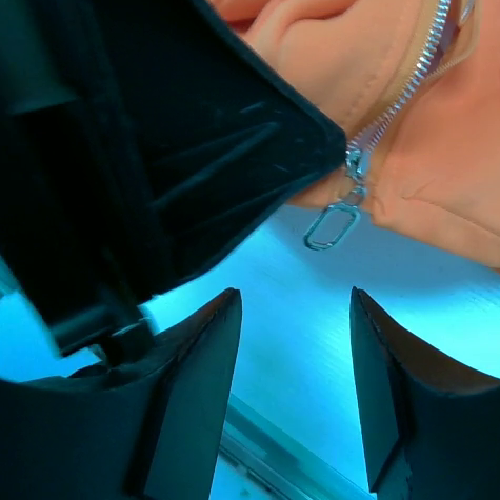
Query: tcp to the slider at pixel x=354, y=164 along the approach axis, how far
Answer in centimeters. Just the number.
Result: 3.7
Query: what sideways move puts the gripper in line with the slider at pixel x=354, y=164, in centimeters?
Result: right: 2.1
